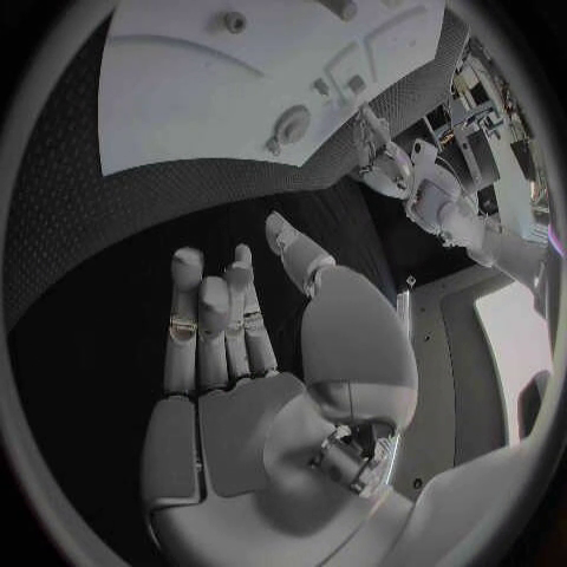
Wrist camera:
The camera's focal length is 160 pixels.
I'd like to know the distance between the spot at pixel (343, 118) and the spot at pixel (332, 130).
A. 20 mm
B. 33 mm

B

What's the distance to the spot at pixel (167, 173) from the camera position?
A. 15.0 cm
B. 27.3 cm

A

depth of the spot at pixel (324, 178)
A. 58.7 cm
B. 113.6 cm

A

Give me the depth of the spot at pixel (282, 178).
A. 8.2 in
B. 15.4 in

B

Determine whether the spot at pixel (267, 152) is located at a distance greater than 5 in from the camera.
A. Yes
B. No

A

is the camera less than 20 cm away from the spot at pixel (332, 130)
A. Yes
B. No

B

